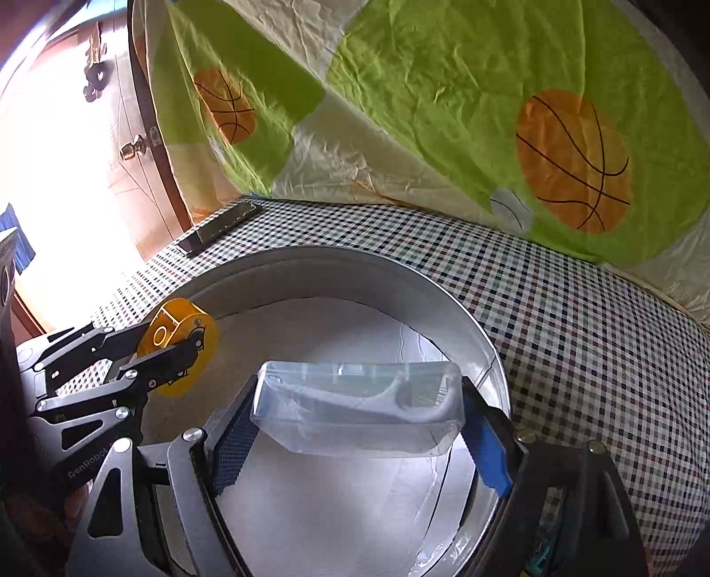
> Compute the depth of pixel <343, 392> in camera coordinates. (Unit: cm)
About 9.0 centimetres
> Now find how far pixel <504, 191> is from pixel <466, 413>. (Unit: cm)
About 29.2 centimetres
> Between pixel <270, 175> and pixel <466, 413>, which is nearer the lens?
Pixel <466, 413>
